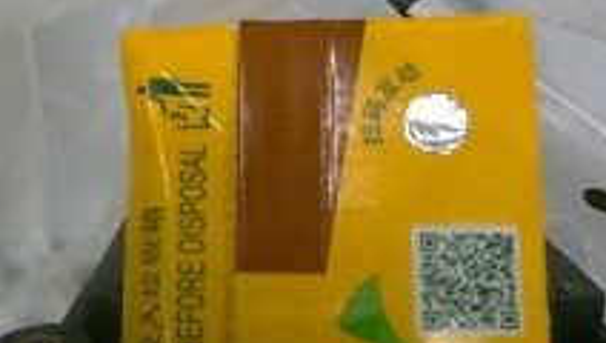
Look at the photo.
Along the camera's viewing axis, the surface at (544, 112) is 0.153 m out.
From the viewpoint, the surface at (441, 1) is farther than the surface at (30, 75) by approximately 0.023 m.
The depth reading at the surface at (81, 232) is 0.153 m.
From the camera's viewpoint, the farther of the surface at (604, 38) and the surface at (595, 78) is the surface at (595, 78).
